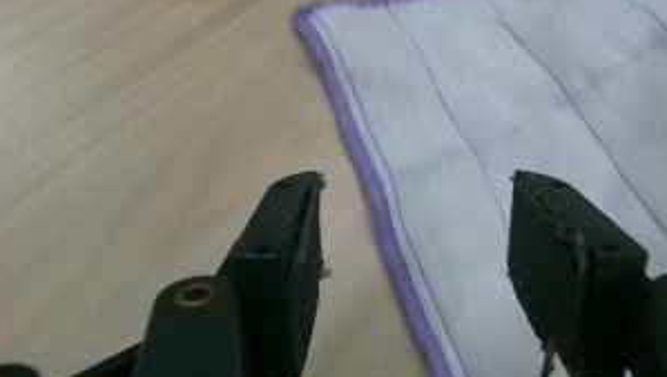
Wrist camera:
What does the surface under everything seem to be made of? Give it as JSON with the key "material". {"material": "wood"}
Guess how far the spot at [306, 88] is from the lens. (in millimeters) It's roughly 192 millimetres from the lens.
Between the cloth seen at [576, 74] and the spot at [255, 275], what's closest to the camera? The spot at [255, 275] sits closer.
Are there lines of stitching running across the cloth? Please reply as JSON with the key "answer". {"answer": "yes"}
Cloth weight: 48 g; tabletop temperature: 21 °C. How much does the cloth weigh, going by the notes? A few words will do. 48 g
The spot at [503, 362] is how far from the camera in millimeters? The spot at [503, 362] sits about 142 millimetres away.
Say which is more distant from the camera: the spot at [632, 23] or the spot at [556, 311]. The spot at [632, 23] is further away.
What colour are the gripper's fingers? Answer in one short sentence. The gripper's fingers are black.
